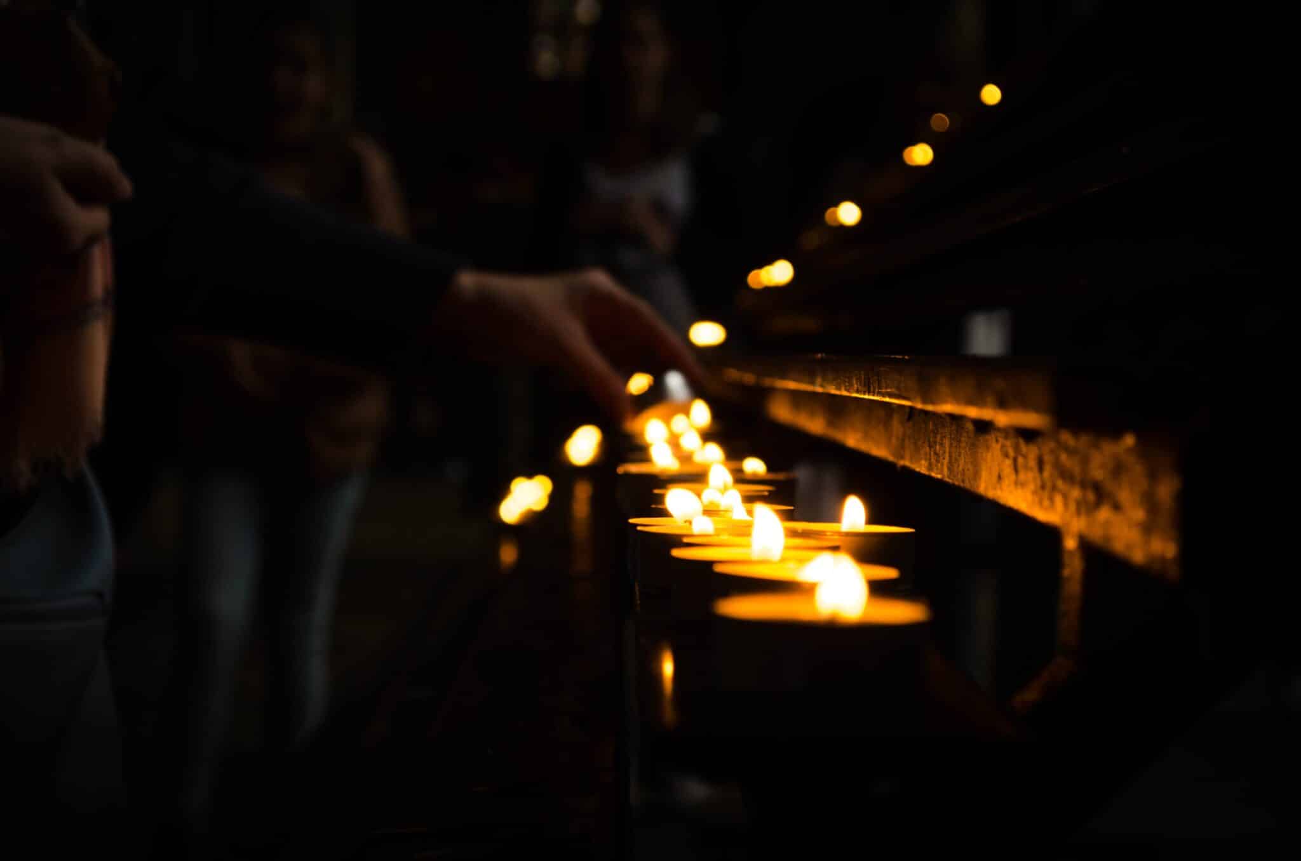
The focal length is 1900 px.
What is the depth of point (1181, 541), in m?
1.173
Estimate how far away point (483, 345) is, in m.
2.312
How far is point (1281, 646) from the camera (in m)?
1.183
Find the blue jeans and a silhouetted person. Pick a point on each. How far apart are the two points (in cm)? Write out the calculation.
Blue jeans: at (225, 596), depth ≈ 348.1 cm
Silhouetted person: at (271, 442), depth ≈ 358.3 cm
Offset across the image ≈ 28.8 cm
Depth offset = 358.3 − 348.1 = 10.2 cm
Total distance = √(offset across the image² + depth offset²) = √(28.8² + 10.2²) = 30.6 cm
